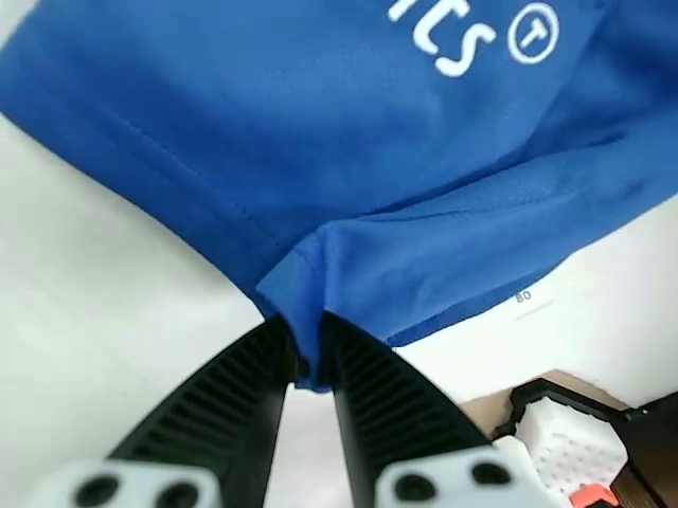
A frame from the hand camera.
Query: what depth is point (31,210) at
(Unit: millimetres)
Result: 142mm
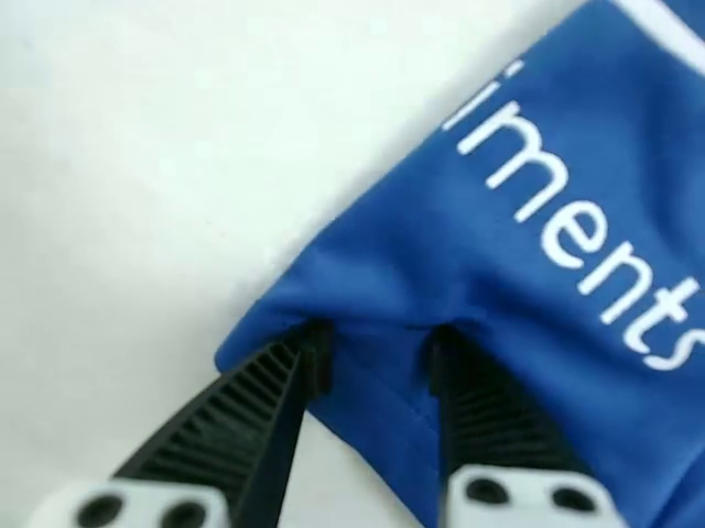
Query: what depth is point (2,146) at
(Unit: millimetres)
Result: 113mm
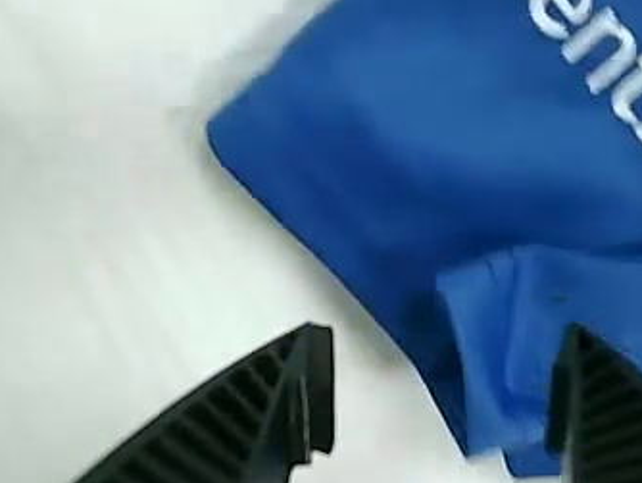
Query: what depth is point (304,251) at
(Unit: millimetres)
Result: 232mm
